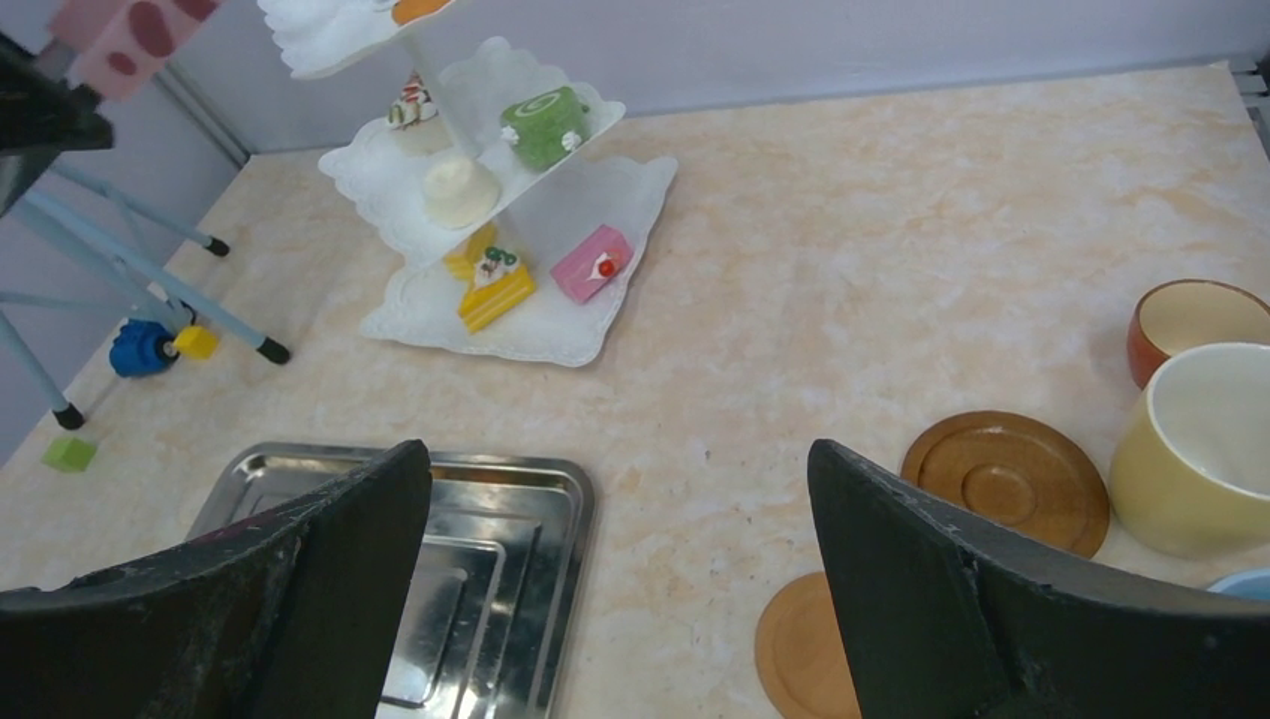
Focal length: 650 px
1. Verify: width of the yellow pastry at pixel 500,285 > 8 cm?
Nope
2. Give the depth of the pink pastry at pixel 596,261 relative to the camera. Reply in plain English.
The camera sees the pink pastry at pixel 596,261 at a depth of 54.6 cm.
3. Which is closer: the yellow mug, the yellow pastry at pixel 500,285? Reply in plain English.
From the camera's viewpoint, the closer of the yellow mug and the yellow pastry at pixel 500,285 is the yellow mug.
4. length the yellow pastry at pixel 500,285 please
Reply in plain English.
The estimate for the length of the yellow pastry at pixel 500,285 is 6.6 cm.
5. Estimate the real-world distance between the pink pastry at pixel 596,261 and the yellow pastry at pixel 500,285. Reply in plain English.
Measured in 3D, the distance from the pink pastry at pixel 596,261 to the yellow pastry at pixel 500,285 is 8.9 cm.
